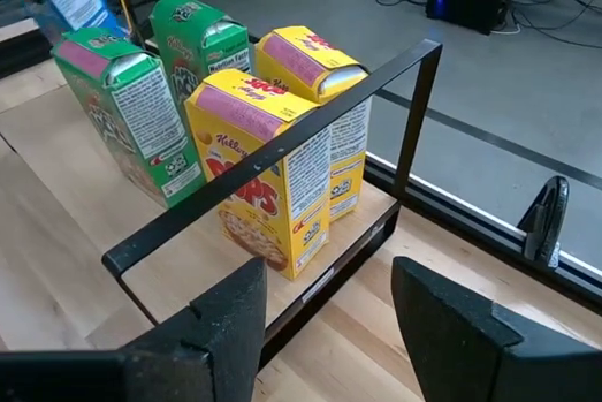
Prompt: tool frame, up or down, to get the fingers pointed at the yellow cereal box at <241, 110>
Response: Shift up.

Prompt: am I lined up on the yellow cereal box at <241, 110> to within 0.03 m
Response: no

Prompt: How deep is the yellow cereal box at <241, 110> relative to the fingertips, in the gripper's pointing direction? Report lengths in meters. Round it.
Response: Approx. 0.10 m.

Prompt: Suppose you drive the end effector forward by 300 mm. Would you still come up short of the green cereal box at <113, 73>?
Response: no

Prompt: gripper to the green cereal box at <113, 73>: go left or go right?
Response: Easy: left.

